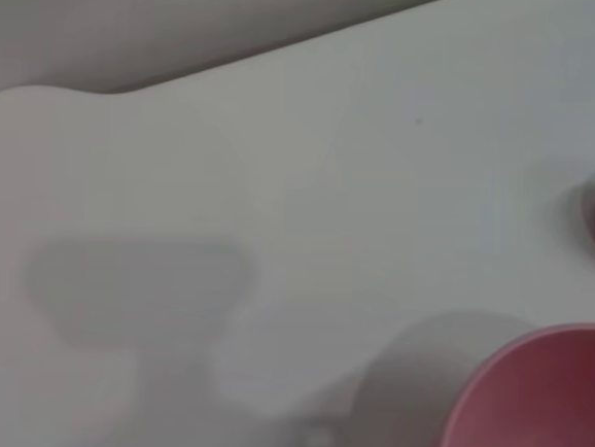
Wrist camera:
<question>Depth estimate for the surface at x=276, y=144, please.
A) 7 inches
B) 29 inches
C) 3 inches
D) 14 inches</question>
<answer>D</answer>
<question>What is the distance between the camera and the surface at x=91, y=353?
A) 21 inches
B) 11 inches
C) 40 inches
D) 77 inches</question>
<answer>B</answer>
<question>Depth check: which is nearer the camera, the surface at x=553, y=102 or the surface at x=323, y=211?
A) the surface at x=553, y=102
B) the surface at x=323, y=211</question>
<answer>B</answer>
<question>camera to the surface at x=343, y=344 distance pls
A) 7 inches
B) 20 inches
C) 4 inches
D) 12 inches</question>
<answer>D</answer>
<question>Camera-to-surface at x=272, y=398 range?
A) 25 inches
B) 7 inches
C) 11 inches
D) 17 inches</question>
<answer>C</answer>
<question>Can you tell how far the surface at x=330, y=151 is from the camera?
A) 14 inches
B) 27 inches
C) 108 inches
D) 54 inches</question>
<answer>A</answer>
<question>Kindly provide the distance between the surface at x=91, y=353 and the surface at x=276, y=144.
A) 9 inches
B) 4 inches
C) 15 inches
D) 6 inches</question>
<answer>D</answer>
